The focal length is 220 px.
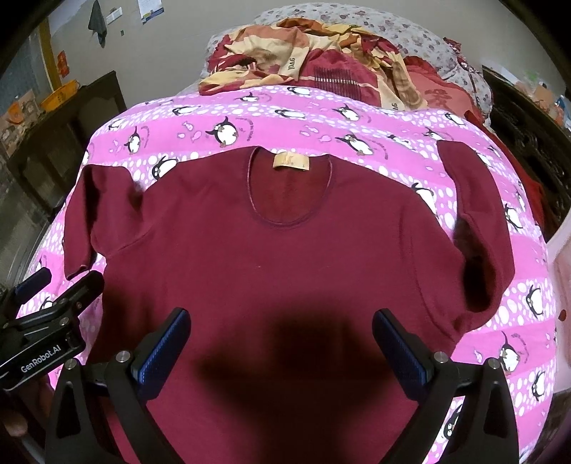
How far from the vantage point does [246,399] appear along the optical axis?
15.1 cm

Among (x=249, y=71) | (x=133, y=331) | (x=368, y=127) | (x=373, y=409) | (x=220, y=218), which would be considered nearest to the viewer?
(x=373, y=409)

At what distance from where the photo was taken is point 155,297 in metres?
0.201

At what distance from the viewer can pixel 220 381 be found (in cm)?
15.9

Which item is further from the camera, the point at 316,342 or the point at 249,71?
the point at 249,71

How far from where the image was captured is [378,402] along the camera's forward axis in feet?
0.448

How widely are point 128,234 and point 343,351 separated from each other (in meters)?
0.267

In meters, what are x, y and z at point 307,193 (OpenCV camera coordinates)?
(0.029, -0.060, 0.244)

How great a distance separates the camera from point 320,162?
0.822 ft

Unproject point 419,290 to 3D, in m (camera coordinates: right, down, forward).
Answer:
(0.135, 0.044, 0.182)

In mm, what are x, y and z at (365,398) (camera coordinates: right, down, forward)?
(70, 127, 141)

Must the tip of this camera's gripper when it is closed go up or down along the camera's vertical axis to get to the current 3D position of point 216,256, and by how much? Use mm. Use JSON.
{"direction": "up", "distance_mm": 26}

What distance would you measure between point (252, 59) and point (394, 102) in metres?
0.466

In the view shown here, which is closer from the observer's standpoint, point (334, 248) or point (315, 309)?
point (315, 309)

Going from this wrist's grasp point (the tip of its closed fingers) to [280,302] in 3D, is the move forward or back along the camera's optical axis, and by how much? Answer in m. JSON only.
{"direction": "forward", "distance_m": 0.066}

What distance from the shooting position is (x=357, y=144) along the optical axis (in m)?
0.267

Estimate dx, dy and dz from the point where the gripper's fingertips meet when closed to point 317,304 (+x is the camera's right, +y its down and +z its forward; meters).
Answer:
(0.031, 0.016, 0.061)

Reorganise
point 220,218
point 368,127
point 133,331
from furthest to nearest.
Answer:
point 368,127 → point 220,218 → point 133,331

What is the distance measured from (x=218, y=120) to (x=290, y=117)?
4.43 inches

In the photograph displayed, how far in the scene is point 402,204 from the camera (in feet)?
0.733

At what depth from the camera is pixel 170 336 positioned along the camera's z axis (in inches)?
3.29

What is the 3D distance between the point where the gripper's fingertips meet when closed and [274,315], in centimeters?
6.6

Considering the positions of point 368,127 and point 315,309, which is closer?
point 315,309

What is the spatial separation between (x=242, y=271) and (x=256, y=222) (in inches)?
2.30

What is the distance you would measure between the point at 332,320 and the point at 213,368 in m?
0.114

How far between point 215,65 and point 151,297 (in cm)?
69.9

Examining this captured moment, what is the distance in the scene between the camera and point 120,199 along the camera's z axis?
0.758 feet
